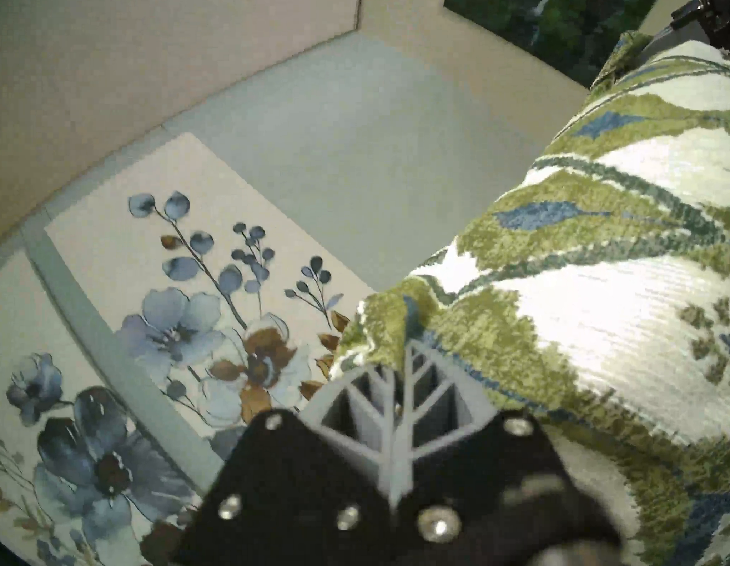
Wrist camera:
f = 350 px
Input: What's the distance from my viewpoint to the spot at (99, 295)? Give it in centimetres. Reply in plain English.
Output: It's roughly 97 cm from the lens.
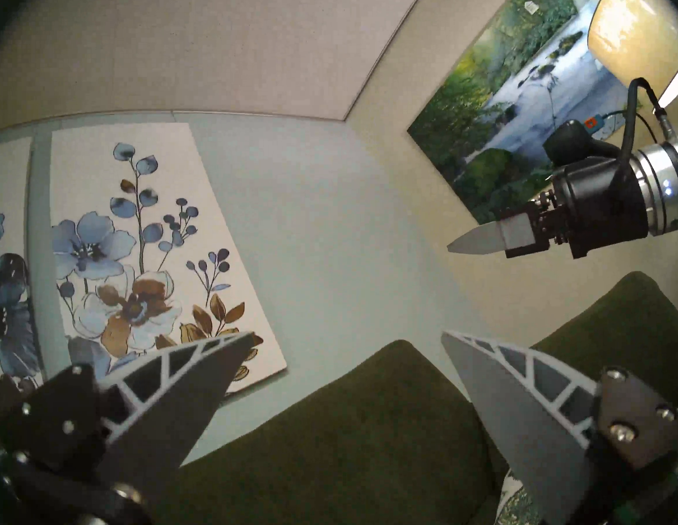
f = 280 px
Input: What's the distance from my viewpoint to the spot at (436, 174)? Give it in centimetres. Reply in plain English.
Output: It's roughly 166 cm from the lens.
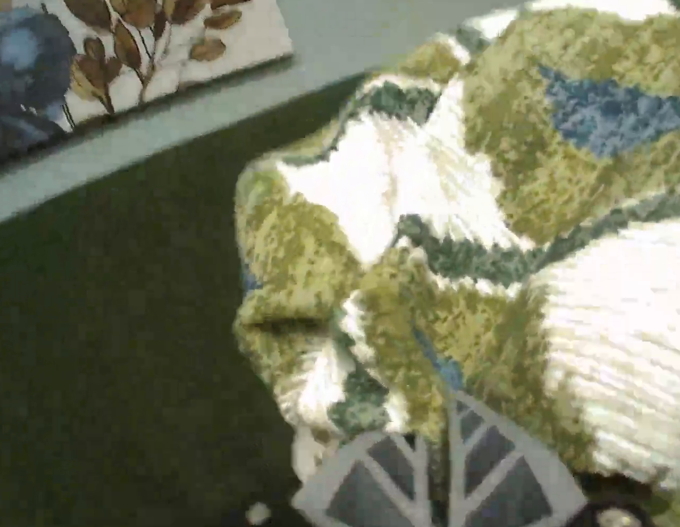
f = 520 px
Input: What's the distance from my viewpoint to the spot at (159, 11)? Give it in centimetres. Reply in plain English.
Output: It's roughly 93 cm from the lens.
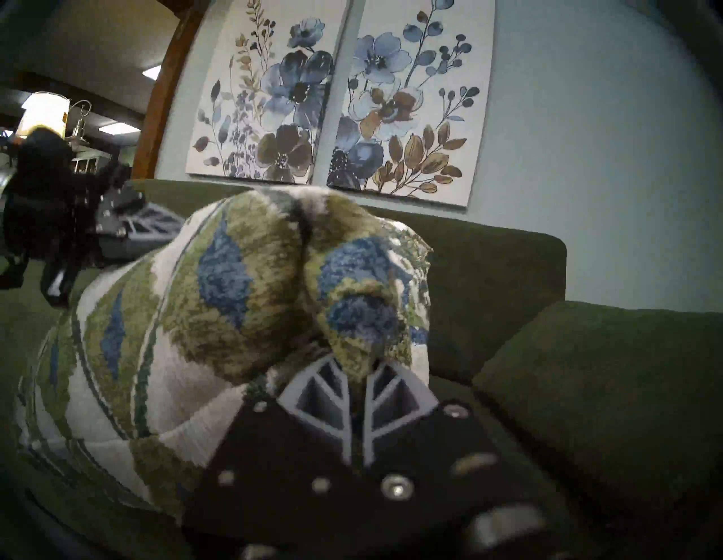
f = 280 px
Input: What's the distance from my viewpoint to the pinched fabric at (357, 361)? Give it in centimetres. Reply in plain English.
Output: It's roughly 10 cm from the lens.
